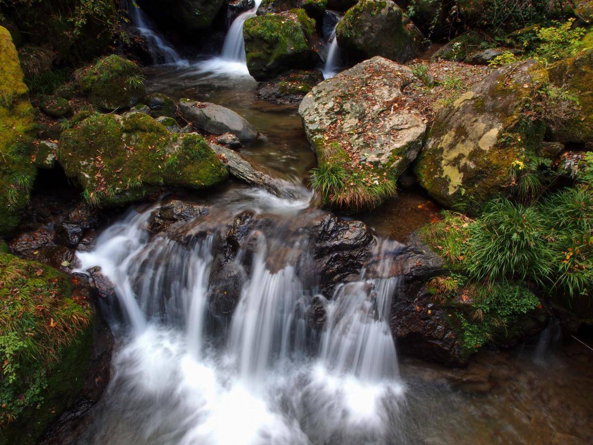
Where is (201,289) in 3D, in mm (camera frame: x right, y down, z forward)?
(-1621, 1133, 5660)

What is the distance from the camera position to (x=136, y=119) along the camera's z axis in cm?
669

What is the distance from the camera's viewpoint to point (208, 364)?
5332mm

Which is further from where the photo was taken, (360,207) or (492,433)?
(360,207)

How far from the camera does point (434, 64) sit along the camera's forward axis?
10477 millimetres

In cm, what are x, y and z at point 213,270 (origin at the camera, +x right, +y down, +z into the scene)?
(-142, 82, 565)

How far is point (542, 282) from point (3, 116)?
9.52m

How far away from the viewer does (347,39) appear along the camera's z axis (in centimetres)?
1098

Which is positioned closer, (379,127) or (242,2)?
(379,127)

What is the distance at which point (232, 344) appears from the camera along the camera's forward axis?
5.46 metres

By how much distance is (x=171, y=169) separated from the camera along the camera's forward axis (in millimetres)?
6367

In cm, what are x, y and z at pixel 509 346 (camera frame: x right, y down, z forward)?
(328, 191, 511)

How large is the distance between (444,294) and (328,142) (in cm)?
375

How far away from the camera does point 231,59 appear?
46.7ft

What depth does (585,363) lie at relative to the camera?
16.2 feet

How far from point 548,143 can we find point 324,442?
566 centimetres

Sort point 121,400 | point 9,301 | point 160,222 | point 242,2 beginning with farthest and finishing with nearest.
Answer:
point 242,2, point 160,222, point 121,400, point 9,301

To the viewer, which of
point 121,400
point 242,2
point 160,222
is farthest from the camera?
point 242,2

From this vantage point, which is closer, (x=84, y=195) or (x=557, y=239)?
(x=557, y=239)

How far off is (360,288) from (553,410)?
2.98 m

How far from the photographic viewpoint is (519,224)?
4.85 metres

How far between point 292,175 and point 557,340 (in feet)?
17.8

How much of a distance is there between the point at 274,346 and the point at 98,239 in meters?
3.88
